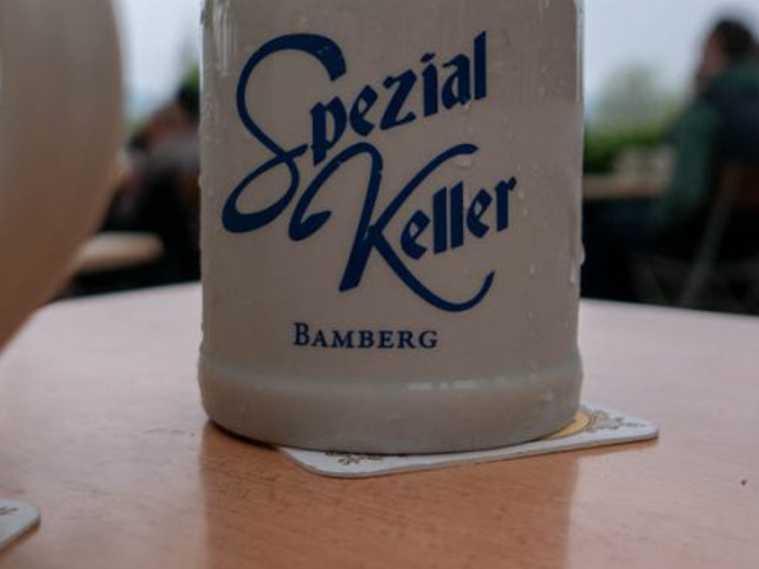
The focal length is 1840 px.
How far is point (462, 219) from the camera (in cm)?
44.5
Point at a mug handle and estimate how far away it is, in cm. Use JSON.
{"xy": [34, 91], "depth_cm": 31.7}
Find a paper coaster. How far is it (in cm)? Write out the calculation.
Position in the image: (556, 443)
Opposite edges: (292, 458), (655, 425)
Size in the image = √((655 - 292)² + (458 - 425)²) = 364 px
Physical size ≈ 9.3 cm
Distance from the camera = focal length · physical size / size in the image = 1840 · 9.3 / 364 = 47.0 cm
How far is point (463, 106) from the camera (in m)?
0.44
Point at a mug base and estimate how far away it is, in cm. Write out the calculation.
Position in the image: (390, 407)
Opposite edges: (204, 410), (574, 407)
Size in the image = √((574 - 204)² + (410 - 407)²) = 370 px
Physical size ≈ 9.1 cm
Distance from the camera = focal length · physical size / size in the image = 1840 · 9.1 / 370 = 45.3 cm
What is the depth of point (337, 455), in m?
0.45
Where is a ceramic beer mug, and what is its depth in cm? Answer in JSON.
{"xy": [390, 170], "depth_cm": 44.3}
